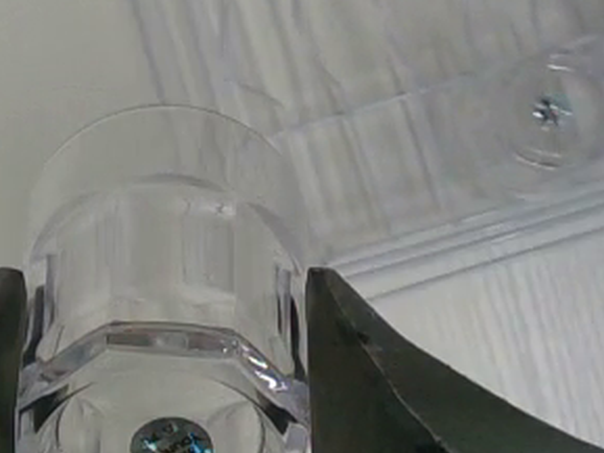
How far is the spot at pixel (368,195) away from the spot at pixel (205,239)? Give it in cm. Answer: 27.9 centimeters
Looking at this photo, what's the depth of the spot at pixel (205,239)? Give it in cm. Answer: 13.1 centimeters
What is the depth value of the spot at pixel (368,195)? Give it in cm. Answer: 40.5 centimeters
What distance is the spot at pixel (542,341) from the camera at? Give it in cm. Answer: 40.0 centimeters
